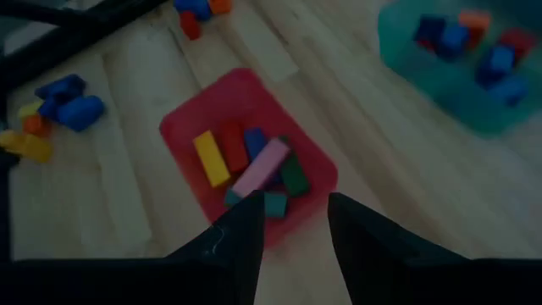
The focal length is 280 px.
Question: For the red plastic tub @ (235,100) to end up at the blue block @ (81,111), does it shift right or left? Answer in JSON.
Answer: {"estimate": "left"}

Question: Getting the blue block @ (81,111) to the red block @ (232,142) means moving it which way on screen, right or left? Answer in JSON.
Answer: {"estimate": "right"}

